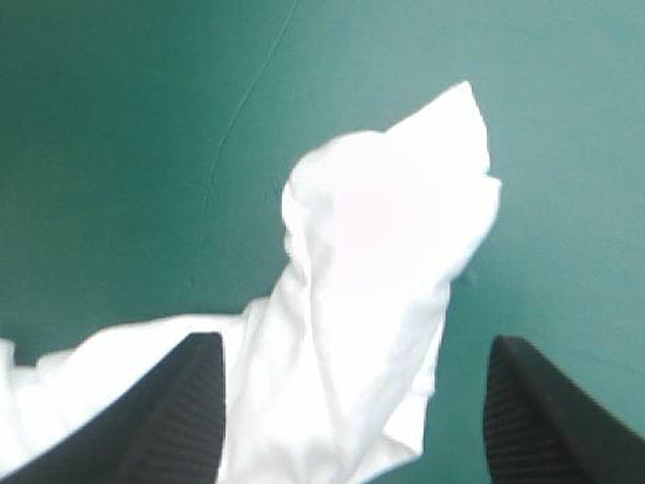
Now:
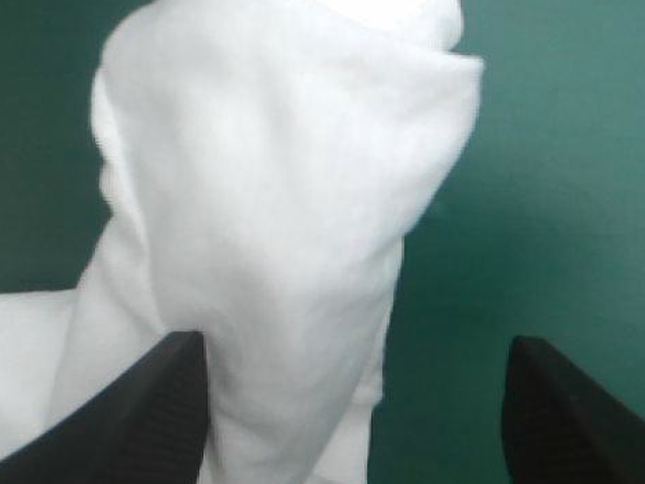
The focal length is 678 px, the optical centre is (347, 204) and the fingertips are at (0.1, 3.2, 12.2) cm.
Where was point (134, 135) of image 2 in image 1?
[307, 218]
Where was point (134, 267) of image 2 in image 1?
[299, 292]
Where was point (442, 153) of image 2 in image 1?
[476, 229]
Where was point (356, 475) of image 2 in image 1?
[416, 443]
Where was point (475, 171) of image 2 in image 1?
[496, 253]
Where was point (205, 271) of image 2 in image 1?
[341, 294]
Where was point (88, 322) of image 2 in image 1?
[269, 322]
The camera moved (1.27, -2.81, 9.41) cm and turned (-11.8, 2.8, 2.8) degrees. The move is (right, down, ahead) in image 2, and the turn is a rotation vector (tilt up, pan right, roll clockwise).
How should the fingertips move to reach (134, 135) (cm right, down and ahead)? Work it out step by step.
Match in image 1: (307, 218)
Lens distortion: small
With the camera's turn undone = (307, 218) rotated by (11.8, -2.8, -2.8) degrees = (270, 80)
Shift in x = 270 - 134 = 136 px
Pixels from centre = 270 - 347 = -77 px
Depth = (focal length × move right - pixels from centre × move ahead) / shift = (678 × 1.27 - (-77) × 9.41) / 136 = (861.06 - (-724.57)) / 136 = 1585.63 / 136 = 11.7 cm
Right of the camera = (x - centre x) × depth / focal length = (134 - 347) × 11.7 / 678 = -3.7 cm
Down from the camera = (y - centre y) × depth / focal length = (135 - 204) × 11.7 / 678 = -1.2 cm
From the fingertips = (right, down, depth) - fingertips = (-3.7, -1.2, 11.7) - (0.1, 3.2, 12.2) = (-3.8, -4.4, -0.5) cm
Between the fingers? no
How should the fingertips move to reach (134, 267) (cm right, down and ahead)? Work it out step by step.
Match in image 1: (299, 292)
Lens distortion: small
With the camera's turn undone = (299, 292) rotated by (11.8, -2.8, -2.8) degrees = (267, 155)
Shift in x = 267 - 134 = 133 px
Pixels from centre = 267 - 347 = -80 px
Depth = (focal length × move right - pixels from centre × move ahead) / shift = (678 × 1.27 - (-80) × 9.41) / 133 = (861.06 - (-752.8)) / 133 = 1613.86 / 133 = 12.1 cm
Right of the camera = (x - centre x) × depth / focal length = (134 - 347) × 12.1 / 678 = -3.8 cm
Down from the camera = (y - centre y) × depth / focal length = (267 - 204) × 12.1 / 678 = 1.1 cm
From the fingertips = (right, down, depth) - fingertips = (-3.8, 1.1, 12.1) - (0.1, 3.2, 12.2) = (-3.9, -2.1, -0.1) cm
Between the fingers? no
